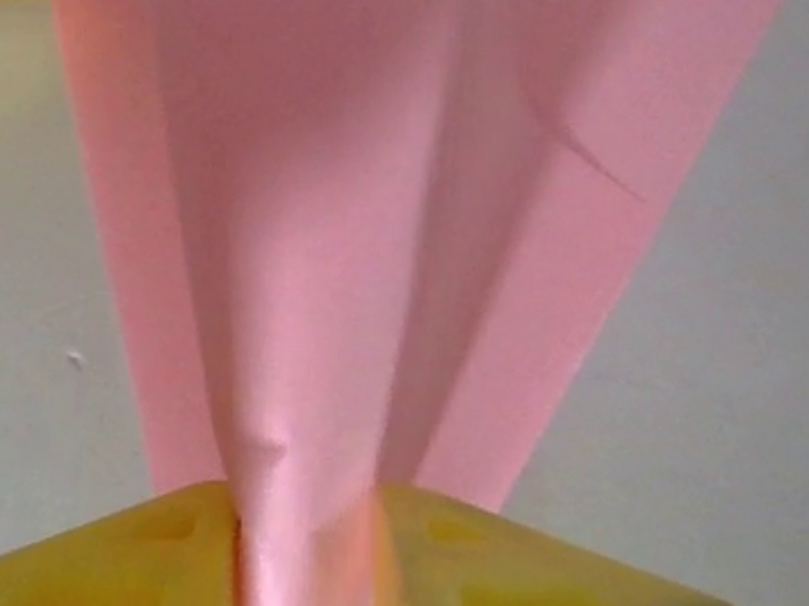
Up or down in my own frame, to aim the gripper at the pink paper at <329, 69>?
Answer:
up
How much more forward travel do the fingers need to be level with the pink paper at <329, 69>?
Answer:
~4.0 cm
